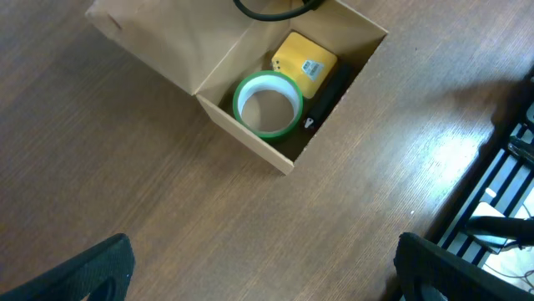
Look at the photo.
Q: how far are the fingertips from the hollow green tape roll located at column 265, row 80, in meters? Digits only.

0.307

